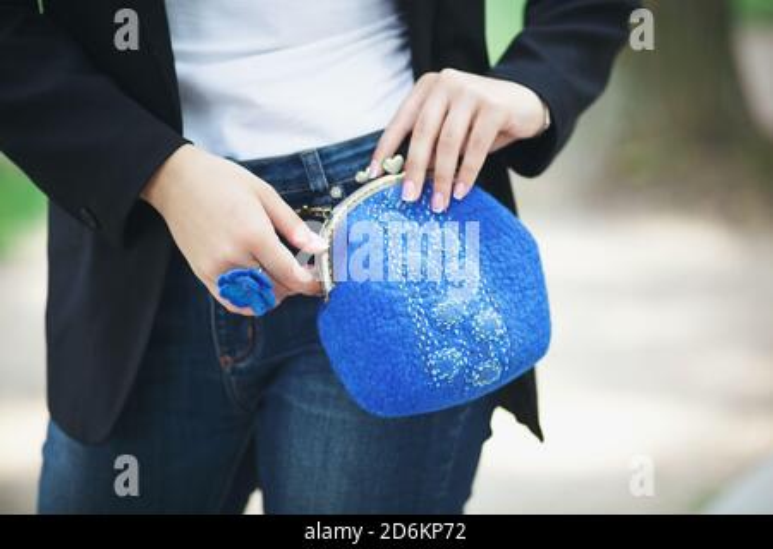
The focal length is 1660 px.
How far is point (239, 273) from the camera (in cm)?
117.7
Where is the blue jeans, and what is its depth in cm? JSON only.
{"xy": [261, 407], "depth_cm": 139.8}
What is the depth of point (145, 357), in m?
1.384
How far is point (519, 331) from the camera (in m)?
1.271
